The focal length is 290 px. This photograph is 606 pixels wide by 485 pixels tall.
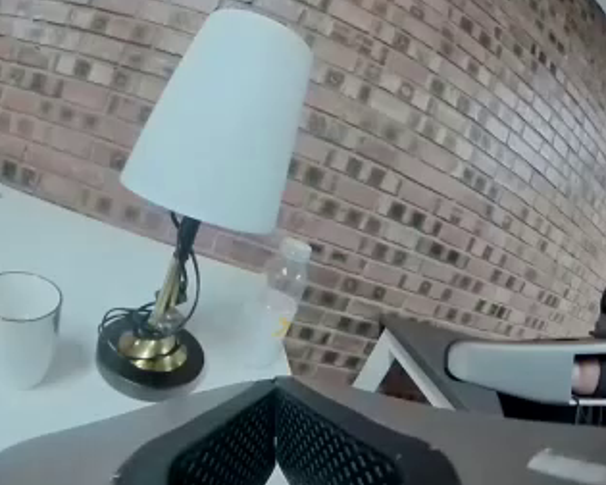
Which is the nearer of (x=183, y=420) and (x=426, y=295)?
(x=183, y=420)

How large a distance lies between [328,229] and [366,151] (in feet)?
0.747

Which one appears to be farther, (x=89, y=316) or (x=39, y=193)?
(x=39, y=193)

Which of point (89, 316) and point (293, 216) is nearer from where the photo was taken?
point (89, 316)

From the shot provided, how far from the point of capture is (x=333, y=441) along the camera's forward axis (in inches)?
3.06

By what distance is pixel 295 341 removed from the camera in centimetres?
84.3

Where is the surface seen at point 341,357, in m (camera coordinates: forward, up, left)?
(0.900, -0.363, -0.126)

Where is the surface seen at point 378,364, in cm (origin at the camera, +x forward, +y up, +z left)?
(86.4, -37.5, -23.4)

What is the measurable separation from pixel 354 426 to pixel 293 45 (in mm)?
255

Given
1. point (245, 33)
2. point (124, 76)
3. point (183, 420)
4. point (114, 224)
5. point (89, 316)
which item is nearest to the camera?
point (183, 420)

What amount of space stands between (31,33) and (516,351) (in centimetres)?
101.0

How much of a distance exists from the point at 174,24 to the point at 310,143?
44.0 centimetres

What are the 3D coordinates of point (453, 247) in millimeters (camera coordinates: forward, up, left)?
(879, -19, -471)

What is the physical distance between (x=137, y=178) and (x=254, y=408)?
0.608ft

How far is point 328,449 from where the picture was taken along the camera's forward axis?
0.261ft

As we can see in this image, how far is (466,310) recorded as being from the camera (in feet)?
3.202

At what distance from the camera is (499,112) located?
0.789 m

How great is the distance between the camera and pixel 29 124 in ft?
1.641

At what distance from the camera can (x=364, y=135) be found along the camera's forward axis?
2.337 feet

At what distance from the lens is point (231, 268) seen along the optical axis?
0.718 m

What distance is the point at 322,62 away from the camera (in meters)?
0.636

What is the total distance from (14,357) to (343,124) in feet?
2.432

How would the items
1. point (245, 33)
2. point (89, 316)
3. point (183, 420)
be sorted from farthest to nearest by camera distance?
point (89, 316), point (245, 33), point (183, 420)
